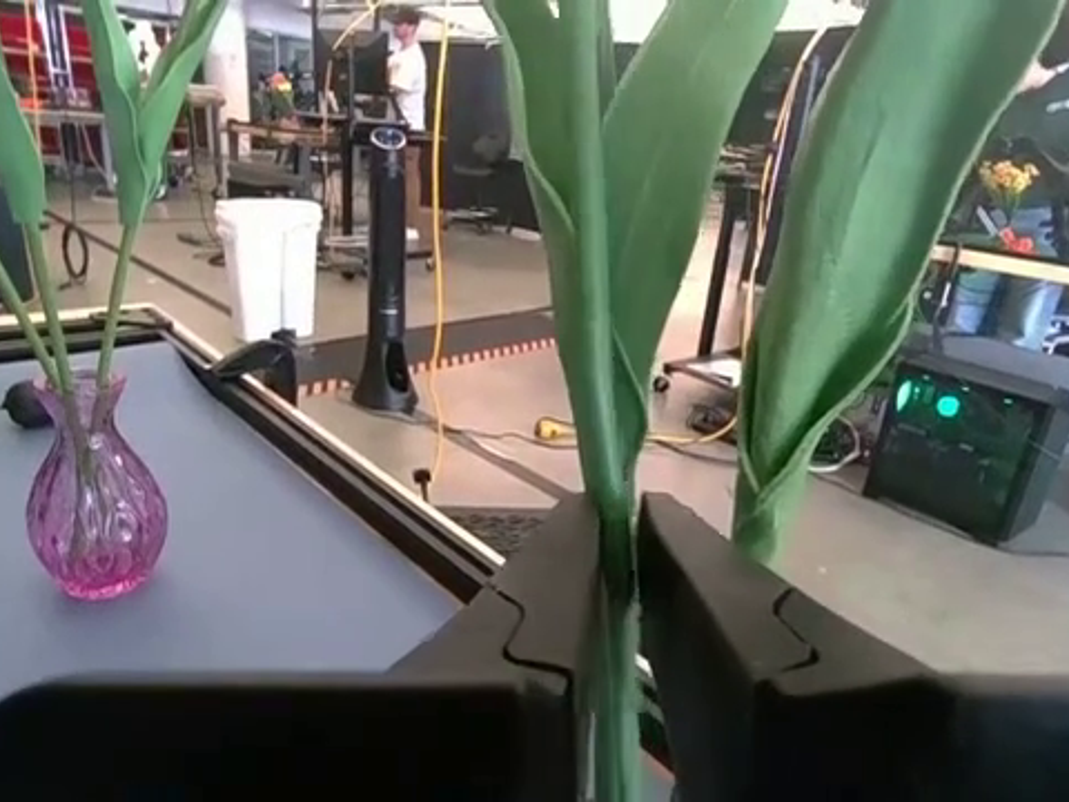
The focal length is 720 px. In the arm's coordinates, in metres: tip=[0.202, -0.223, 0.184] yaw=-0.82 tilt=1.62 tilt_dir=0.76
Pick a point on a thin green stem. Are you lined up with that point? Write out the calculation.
Thin green stem: at (604, 435)
Spot straight below the gripper: (622, 526)
Error right in the picture: about -0.005 m
Error up in the picture: about -0.001 m
Picture right, in the arm's axes = (cos(yaw), sin(yaw)) = (cos(-0.82), sin(-0.82)) = (0.682, -0.731)
Picture up, in the arm's axes = (-sin(yaw), cos(yaw)) = (0.731, 0.682)
Move = error right * picture right + error up * picture up = -0.005 * (0.682, -0.731) + (-0.001) * (0.731, 0.682) = (-0.004, 0.003) m
New position = tip + move = (0.202, -0.223) + (-0.004, 0.003) = (0.198, -0.220) m
Distance to move = sqrt((-0.004)^2 + 0.003^2) = 0.005 m
Lined up (within 0.02 m)? 0.005 < 0.02, so yes
